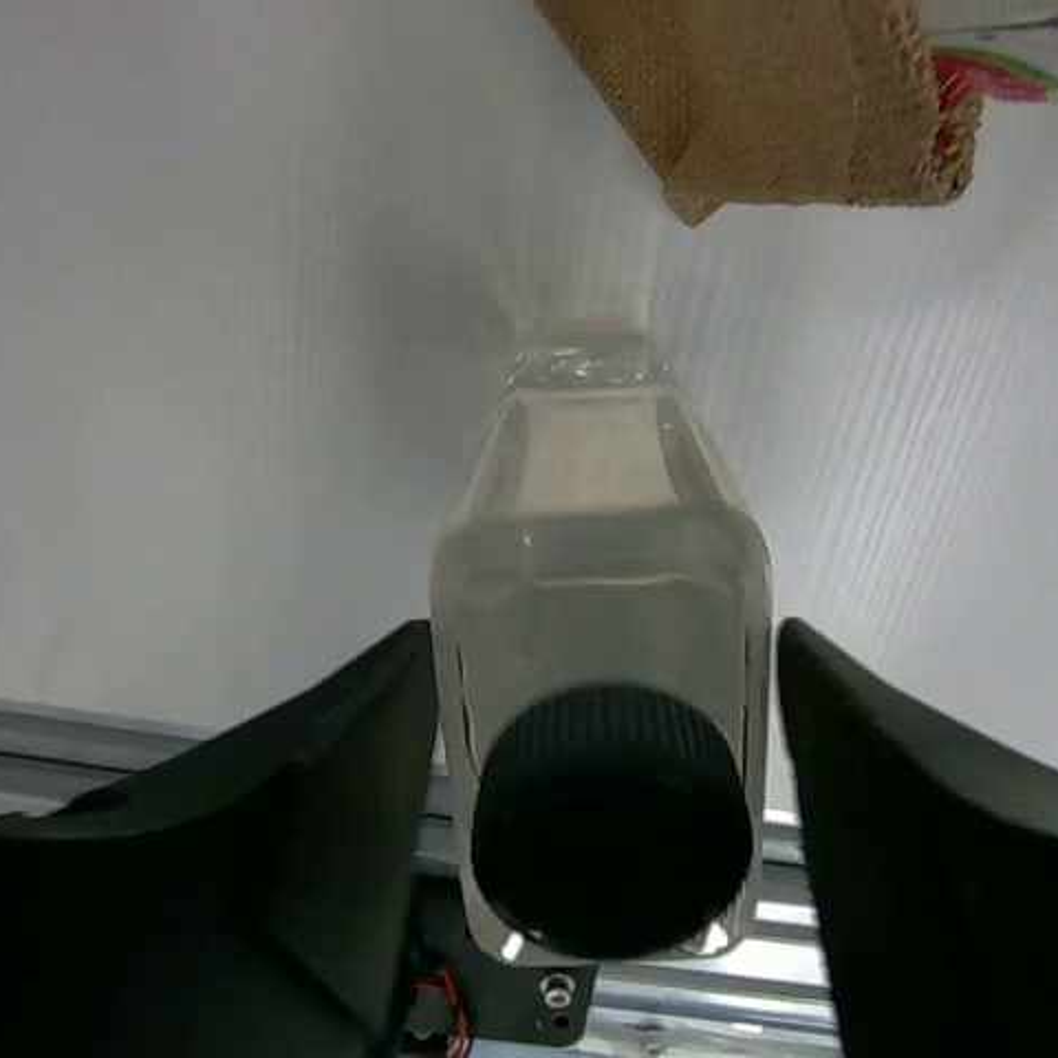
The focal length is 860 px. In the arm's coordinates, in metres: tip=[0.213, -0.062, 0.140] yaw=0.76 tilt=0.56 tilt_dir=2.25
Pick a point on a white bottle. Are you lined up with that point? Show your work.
White bottle: pixel (602, 633)
Going straight down, the gripper lands at: (602, 641)
Error right in the picture ≈ 0.000 m
Error up in the picture ≈ 0.014 m
Picture right, in the arm's axes = (cos(yaw), sin(yaw)) = (cos(0.76), sin(0.76)) = (0.725, 0.689)
Picture up, in the arm's axes = (-sin(yaw), cos(yaw)) = (-0.689, 0.725)
Move = error right × picture right + error up × picture up = 0.000 × (0.725, 0.689) + 0.014 × (-0.689, 0.725) = (-0.010, 0.010) m
New position = tip + move = (0.213, -0.062) + (-0.010, 0.010) = (0.203, -0.052) m
Length of the move = √((-0.010)² + 0.010²) = 0.014 m
Lined up (within 0.02 m)? 0.014 < 0.02, so yes
